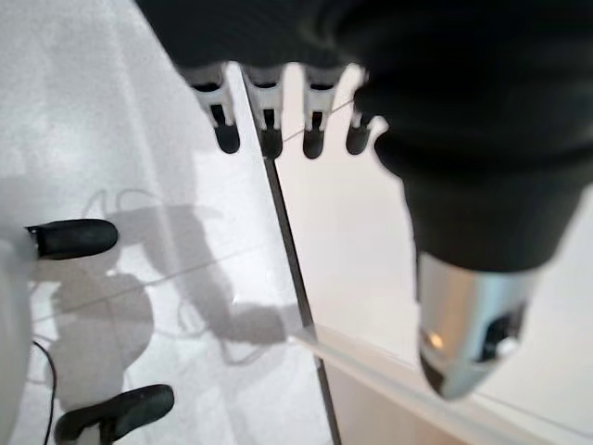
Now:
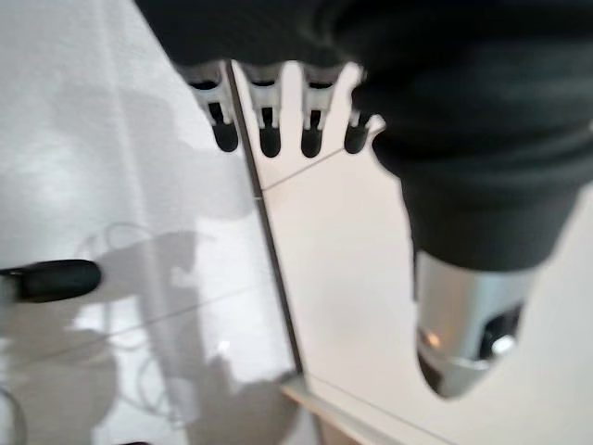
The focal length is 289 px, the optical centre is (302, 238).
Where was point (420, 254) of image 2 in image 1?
on the gripper
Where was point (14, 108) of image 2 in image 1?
[16, 65]
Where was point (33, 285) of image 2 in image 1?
[52, 242]
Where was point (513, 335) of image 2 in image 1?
on the gripper
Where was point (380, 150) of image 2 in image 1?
on the gripper
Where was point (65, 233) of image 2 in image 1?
[78, 193]
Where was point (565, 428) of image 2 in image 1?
[560, 365]
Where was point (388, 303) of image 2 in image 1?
[395, 257]
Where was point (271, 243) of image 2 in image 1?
[278, 203]
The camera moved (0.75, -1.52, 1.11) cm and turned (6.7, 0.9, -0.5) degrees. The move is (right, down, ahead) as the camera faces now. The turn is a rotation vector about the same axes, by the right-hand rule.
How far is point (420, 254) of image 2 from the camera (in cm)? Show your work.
In image 1: it moves with the camera, so can't triangulate
Depth ≈ 8.2 cm
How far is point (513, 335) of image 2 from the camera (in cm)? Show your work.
In image 1: it moves with the camera, so can't triangulate
Depth ≈ 8.8 cm
